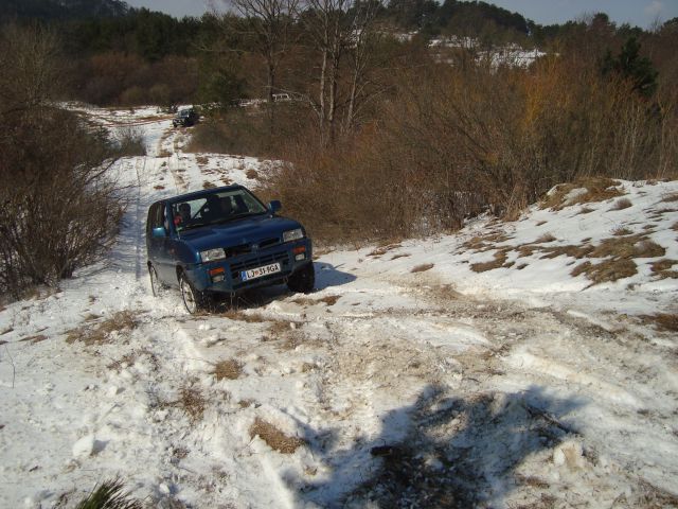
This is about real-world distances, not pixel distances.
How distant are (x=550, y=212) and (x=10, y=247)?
10818mm

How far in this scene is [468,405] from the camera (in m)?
3.46

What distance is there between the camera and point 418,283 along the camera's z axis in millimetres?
7176

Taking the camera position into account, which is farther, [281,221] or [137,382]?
[281,221]

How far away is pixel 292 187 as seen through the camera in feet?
48.0

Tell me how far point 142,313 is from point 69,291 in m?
3.51

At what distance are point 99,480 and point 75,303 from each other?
690 centimetres

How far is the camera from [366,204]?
1256cm

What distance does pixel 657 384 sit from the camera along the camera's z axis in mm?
3367

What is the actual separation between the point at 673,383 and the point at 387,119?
10.2 metres

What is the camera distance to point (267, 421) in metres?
3.62

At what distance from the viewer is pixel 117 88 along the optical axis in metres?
66.4

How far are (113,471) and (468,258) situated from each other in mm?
5812

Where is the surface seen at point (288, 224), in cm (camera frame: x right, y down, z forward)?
(-71, -43, 734)

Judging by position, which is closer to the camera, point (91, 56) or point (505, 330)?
point (505, 330)

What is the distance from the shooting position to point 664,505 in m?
2.40

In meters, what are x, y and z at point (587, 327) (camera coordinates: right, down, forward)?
(2.04, 0.60, 4.28)

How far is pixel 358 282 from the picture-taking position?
26.4 feet

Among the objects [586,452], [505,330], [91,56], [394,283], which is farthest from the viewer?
[91,56]

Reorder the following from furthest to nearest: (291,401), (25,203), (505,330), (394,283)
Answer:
(25,203)
(394,283)
(505,330)
(291,401)

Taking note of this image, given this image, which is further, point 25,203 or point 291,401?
point 25,203

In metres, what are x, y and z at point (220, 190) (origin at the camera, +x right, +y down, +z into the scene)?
(-1.83, -0.99, 8.08)

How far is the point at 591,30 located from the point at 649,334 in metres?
34.0
